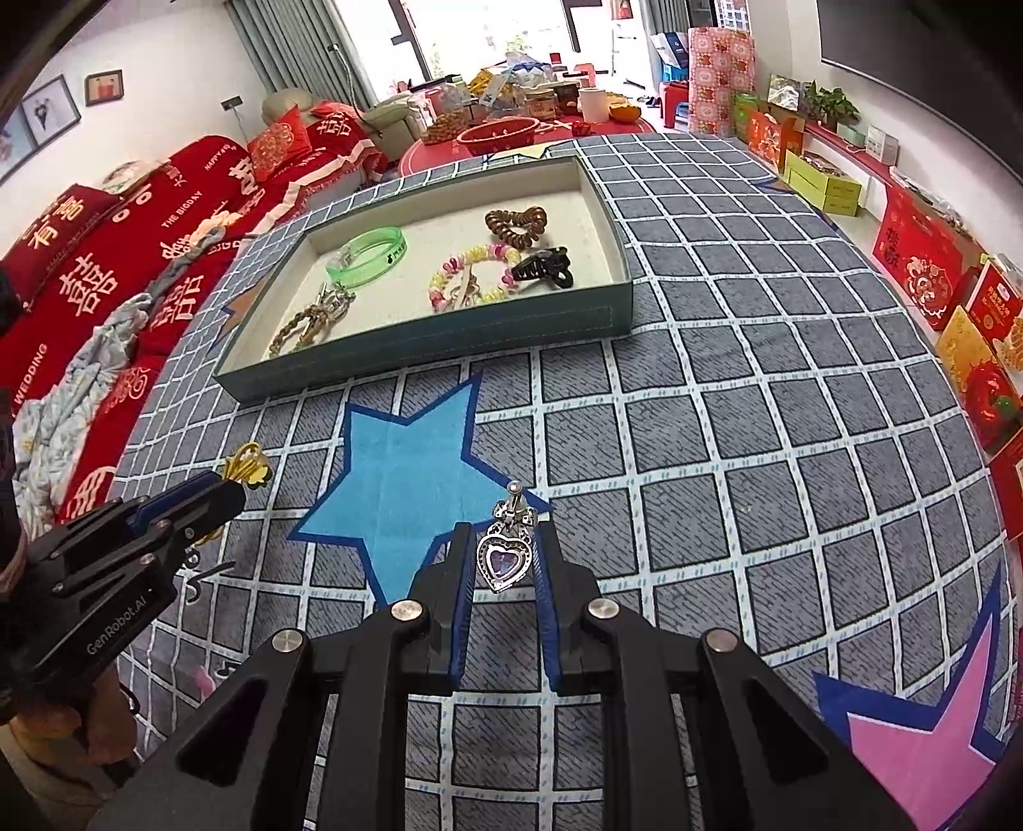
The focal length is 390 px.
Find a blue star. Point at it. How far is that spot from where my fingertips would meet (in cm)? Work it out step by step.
Where the fingertips would meet: at (504, 545), depth ≈ 12.9 cm
Blue star: at (410, 480), depth ≈ 18.6 cm
Forward = object depth − fingertip depth = 18.6 − 12.9 = 5.7 cm
Right of the fingertips ≈ -4.5 cm
Down from the fingertips ≈ -1.6 cm
Straight-line distance = √(forward² + right² + down²) = √(5.7² + (-4.5)² + (-1.6)²) = 7.4 cm
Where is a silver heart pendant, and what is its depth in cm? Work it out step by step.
Location: (502, 558)
Edges: (485, 578), (518, 537)
Span in the image = √((518 − 485)² + (578 − 537)²) = 53 px
Actual span ≈ 1.8 cm
Depth = focal length × actual span / span in the image = 390 × 1.8 / 53 = 13.2 cm
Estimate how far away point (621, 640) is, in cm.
6.5
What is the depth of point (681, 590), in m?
0.13
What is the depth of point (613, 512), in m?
0.15
